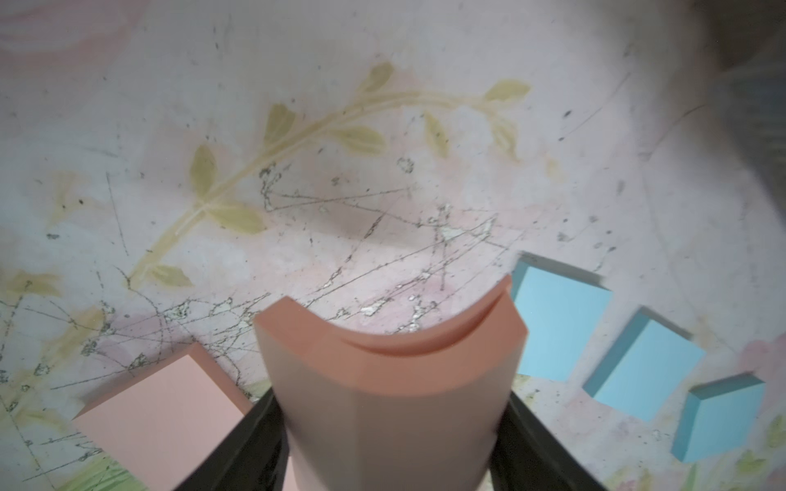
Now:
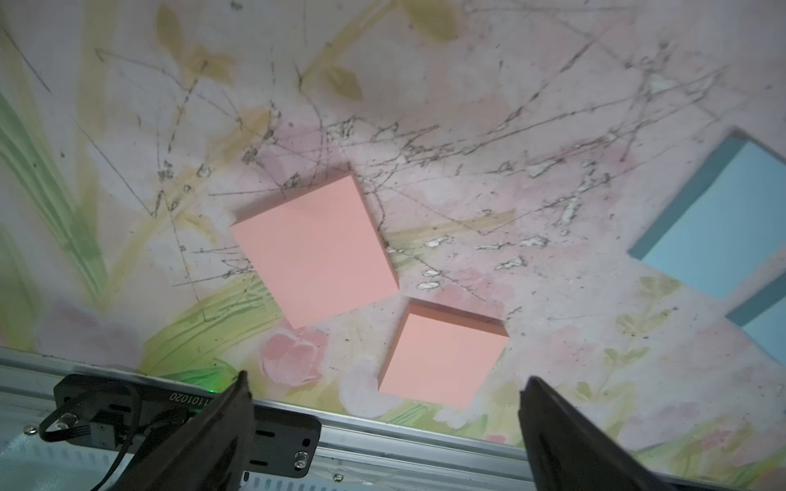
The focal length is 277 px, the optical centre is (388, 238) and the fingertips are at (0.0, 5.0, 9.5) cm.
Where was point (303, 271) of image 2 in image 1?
[160, 443]
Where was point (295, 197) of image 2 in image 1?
[144, 375]
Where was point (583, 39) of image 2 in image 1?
[375, 214]
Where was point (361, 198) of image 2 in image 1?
[205, 366]
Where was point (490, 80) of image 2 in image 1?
[306, 253]
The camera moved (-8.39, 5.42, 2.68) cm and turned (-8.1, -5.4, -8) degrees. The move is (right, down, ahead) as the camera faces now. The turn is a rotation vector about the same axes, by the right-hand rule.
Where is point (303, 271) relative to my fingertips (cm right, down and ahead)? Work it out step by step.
In image 1: (160, 443)
Lens distortion: small
Corrected for the turn = (160, 443) rotated by (8.1, 5.4, 8) degrees = (196, 350)
Disparity in x = 196 - 303 = -107 px
Pixels from centre = 196 - 388 = -192 px
Depth = (focal length * move right - pixels from centre * move ahead) / disparity = (277 * (-8.39) - (-192) * 2.68) / (-107) = (-2324.03 - (-514.56)) / (-107) = -1809.47 / (-107) = 16.9 cm
Right of the camera = (x - centre x) * depth / focal length = (303 - 388) * 16.9 / 277 = -5.2 cm
Down from the camera = (y - centre y) * depth / focal length = (271 - 238) * 16.9 / 277 = 2.0 cm
Offset = (right, down, depth) - fingertips = (-5.2, 2.0, 16.9) - (0.0, 5.0, 9.5) = (-5.2, -3.0, 7.4) cm
Would the fingertips close on that exact spot? no
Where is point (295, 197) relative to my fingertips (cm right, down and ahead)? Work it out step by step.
In image 1: (144, 375)
Lens distortion: small
Corrected for the turn = (144, 375) rotated by (8.1, 5.4, 8) degrees = (185, 293)
Disparity in x = 185 - 295 = -110 px
Pixels from centre = 185 - 388 = -203 px
Depth = (focal length * move right - pixels from centre * move ahead) / disparity = (277 * (-8.39) - (-203) * 2.68) / (-110) = (-2324.03 - (-544.04)) / (-110) = -1779.99 / (-110) = 16.2 cm
Right of the camera = (x - centre x) * depth / focal length = (295 - 388) * 16.2 / 277 = -5.4 cm
Down from the camera = (y - centre y) * depth / focal length = (197 - 238) * 16.2 / 277 = -2.4 cm
Offset = (right, down, depth) - fingertips = (-5.4, -2.4, 16.2) - (0.0, 5.0, 9.5) = (-5.4, -7.4, 6.7) cm
Would the fingertips close on that exact spot? no
